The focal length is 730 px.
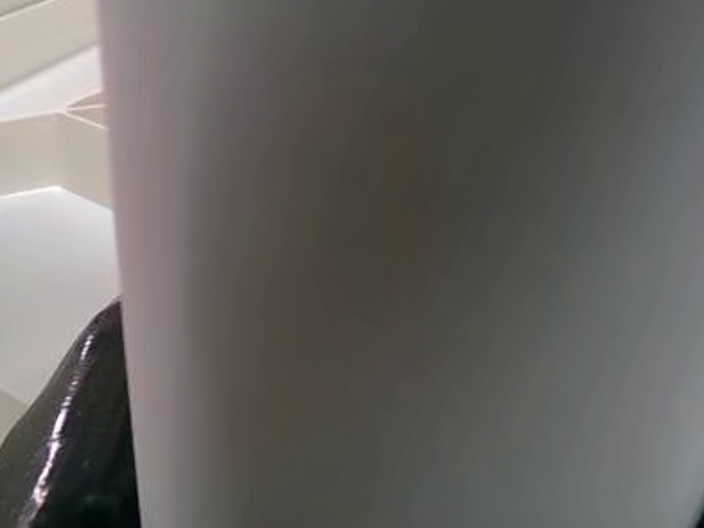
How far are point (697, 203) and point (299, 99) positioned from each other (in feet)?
0.090

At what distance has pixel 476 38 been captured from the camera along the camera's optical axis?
44mm

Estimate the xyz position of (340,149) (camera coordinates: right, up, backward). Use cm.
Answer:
(-0.1, 0.7, -4.7)

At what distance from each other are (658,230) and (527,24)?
0.017 m

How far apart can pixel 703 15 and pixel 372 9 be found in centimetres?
2.0

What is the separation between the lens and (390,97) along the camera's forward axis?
4.6 centimetres

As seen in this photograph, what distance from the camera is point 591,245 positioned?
5.0 centimetres

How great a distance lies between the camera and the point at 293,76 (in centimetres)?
4.6

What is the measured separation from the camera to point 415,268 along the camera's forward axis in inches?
1.99

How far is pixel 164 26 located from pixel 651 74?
0.105 ft

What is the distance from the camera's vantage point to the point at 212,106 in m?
0.049

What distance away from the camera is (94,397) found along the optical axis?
2.44 inches

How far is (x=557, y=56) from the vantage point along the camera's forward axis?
45 mm

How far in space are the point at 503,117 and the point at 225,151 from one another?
1.9 centimetres

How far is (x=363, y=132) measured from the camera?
47 millimetres

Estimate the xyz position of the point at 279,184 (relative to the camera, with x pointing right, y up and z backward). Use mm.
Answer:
(-5, 5, -49)

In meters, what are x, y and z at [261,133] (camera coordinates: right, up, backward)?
(-0.006, 0.009, -0.048)
